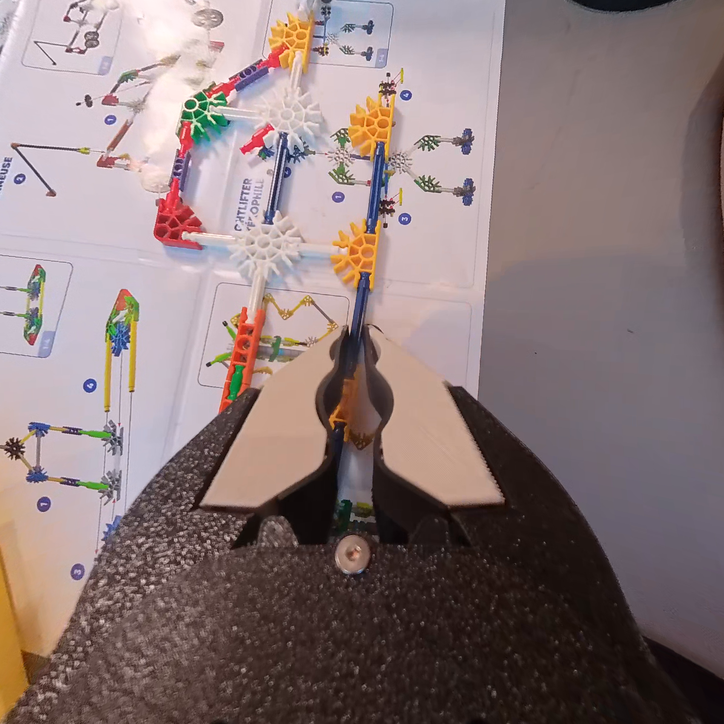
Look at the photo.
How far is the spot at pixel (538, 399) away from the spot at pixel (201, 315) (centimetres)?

17.4 centimeters.

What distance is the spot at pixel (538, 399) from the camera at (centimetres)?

14.8 centimeters.

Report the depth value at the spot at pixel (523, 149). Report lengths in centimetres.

16.8 centimeters.

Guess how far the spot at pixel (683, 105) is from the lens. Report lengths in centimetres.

16.9 centimeters.

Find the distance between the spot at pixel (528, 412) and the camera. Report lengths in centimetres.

14.7 centimeters.

